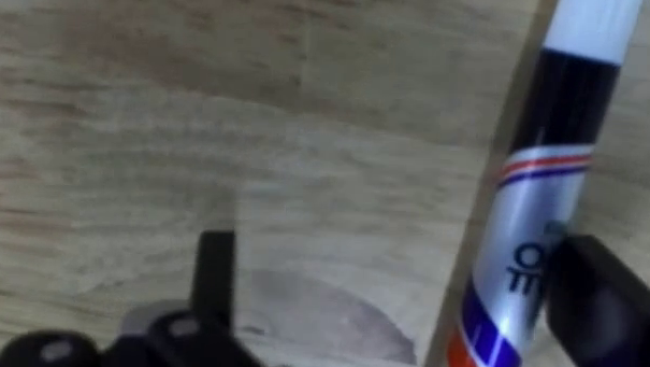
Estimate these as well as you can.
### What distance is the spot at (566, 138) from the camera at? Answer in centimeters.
15.5

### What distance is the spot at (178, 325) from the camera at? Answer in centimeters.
12.0

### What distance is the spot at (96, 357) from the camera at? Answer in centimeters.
11.5

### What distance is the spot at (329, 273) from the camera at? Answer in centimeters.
17.4

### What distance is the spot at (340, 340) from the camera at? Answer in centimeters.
17.9

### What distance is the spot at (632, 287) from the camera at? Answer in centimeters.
14.1

